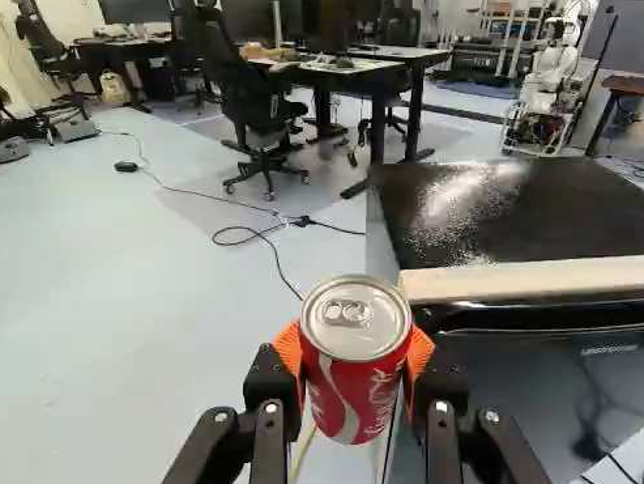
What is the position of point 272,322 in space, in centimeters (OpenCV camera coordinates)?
(-21.2, 34.9, 134.1)

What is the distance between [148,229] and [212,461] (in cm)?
224.4

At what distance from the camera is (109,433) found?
3.252 ft

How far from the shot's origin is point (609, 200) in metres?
0.47

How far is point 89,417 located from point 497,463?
1365mm

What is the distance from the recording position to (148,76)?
5.04 meters

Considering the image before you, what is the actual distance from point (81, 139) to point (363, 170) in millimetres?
3179

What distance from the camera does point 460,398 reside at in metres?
0.12

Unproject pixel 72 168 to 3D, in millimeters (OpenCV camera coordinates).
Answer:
(-2192, -632, 3071)

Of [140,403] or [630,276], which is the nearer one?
[630,276]

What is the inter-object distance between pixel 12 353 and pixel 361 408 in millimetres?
1745

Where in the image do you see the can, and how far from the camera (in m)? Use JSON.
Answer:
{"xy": [354, 394], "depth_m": 0.150}

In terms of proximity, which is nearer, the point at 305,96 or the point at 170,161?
the point at 170,161

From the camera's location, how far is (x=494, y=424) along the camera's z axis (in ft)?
0.34

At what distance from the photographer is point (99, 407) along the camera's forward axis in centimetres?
107.3

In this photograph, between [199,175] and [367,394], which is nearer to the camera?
[367,394]

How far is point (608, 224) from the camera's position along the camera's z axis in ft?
1.37

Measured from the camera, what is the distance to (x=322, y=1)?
2240 millimetres
